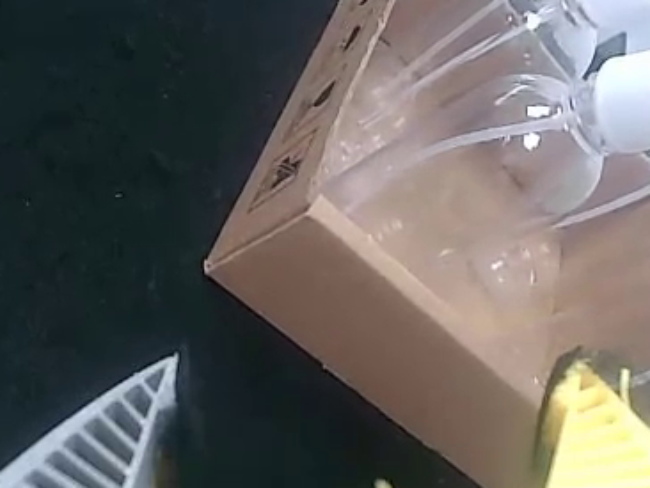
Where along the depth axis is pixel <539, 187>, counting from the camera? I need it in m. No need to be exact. 0.21 metres
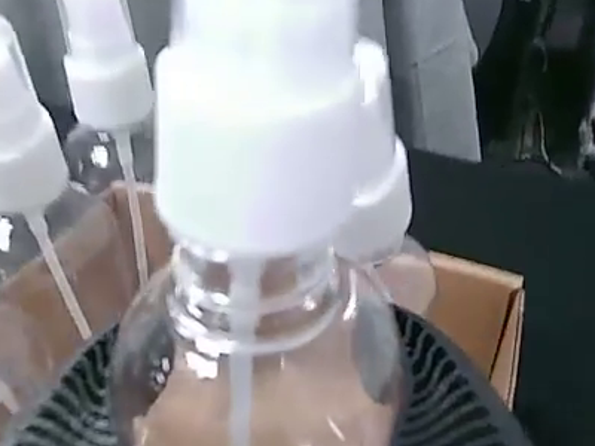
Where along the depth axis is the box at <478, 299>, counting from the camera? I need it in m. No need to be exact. 0.22 metres
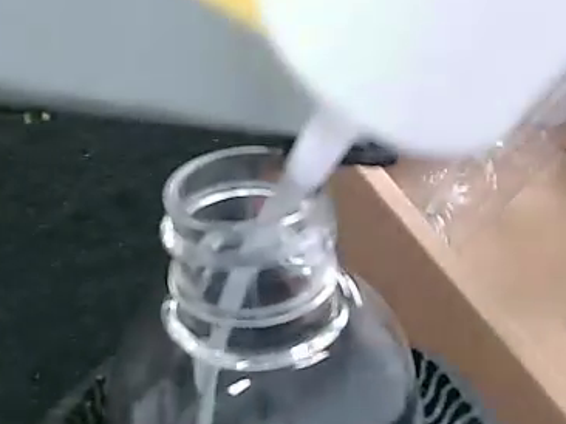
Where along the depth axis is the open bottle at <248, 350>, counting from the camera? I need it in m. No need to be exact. 0.10 metres
